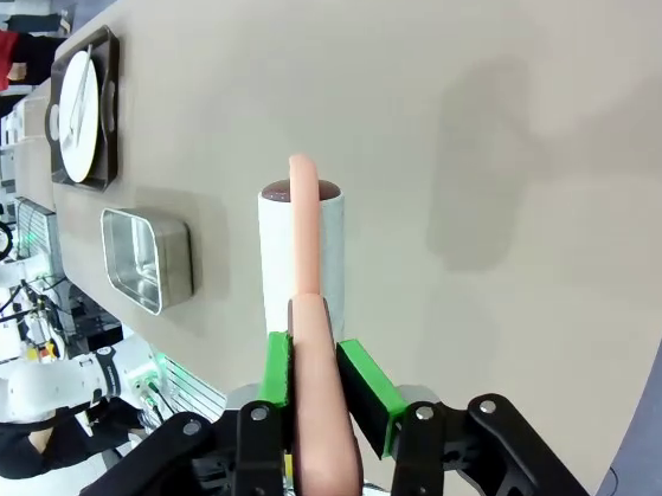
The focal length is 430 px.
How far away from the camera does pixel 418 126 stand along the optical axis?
311 millimetres

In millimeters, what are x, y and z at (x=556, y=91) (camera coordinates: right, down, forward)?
(148, -103, 242)

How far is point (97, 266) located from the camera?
2.595 ft

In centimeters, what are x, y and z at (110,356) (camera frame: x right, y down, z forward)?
(-53.3, 26.2, 91.9)

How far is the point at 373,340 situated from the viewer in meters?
0.38

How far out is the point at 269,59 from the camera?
394 mm

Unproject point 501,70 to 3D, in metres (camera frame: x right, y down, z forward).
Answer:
(0.117, -0.123, 0.262)

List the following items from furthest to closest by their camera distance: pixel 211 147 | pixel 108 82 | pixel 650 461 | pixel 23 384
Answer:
pixel 650 461, pixel 23 384, pixel 108 82, pixel 211 147

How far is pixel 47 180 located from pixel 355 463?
6.593ft

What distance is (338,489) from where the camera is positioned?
0.308ft

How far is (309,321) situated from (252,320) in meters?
0.34

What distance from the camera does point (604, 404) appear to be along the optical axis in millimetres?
252

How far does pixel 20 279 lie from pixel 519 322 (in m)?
2.04

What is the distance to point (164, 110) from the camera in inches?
20.82

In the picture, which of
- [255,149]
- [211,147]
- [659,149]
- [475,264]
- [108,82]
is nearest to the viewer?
[659,149]

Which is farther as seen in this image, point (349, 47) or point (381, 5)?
point (349, 47)

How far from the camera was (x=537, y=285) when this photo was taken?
0.28 m

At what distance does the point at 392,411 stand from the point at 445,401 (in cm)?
25.9

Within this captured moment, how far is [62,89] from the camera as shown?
2.466 feet

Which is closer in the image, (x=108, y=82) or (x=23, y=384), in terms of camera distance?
(x=108, y=82)

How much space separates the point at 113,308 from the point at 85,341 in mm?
1436

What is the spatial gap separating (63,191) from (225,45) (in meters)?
0.69

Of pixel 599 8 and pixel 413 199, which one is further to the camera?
pixel 413 199
